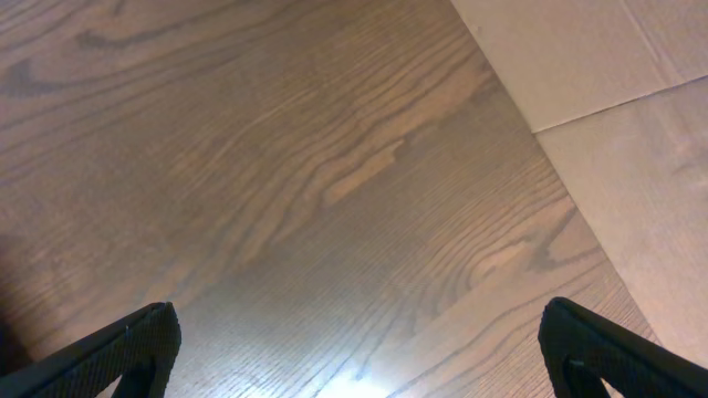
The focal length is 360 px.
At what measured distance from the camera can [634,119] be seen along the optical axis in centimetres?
49.1

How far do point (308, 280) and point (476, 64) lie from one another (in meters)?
0.338

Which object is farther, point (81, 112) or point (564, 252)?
point (564, 252)

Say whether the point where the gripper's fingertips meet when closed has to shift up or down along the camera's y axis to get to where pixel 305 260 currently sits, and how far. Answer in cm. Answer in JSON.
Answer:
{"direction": "down", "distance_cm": 3.5}

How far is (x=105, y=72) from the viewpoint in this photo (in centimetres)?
36.6

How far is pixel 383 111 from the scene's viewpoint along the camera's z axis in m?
0.425

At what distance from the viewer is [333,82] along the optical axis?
1.361ft

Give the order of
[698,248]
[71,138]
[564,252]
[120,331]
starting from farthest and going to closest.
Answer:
1. [698,248]
2. [564,252]
3. [71,138]
4. [120,331]

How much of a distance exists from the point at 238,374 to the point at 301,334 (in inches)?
2.97

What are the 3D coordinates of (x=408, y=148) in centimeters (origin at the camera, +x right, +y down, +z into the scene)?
(6.9, -5.8, 42.9)

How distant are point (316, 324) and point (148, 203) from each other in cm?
21.8

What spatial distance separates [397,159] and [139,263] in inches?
11.75

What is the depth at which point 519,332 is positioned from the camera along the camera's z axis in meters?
0.444

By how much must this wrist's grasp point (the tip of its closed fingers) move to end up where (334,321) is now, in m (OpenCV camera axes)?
(-0.018, 0.103, 0.303)

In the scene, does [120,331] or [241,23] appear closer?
[120,331]

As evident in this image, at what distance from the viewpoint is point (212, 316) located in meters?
0.373

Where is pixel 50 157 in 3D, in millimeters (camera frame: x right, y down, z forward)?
(-297, -39, 352)

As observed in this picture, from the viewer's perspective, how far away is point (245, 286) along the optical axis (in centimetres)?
38.1

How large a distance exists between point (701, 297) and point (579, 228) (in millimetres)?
213

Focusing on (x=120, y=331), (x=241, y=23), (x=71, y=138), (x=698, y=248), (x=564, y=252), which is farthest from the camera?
(x=698, y=248)

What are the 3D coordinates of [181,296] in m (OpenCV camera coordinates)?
(-0.174, 0.103, 0.368)

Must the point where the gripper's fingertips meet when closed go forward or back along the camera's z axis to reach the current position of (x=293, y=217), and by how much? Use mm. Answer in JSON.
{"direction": "forward", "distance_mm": 301}

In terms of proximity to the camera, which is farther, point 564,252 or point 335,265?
point 564,252

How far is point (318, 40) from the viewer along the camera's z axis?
1.359 feet

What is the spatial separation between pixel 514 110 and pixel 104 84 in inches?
18.74

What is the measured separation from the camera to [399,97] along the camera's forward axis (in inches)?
16.96

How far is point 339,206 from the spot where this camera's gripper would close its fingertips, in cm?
31.4
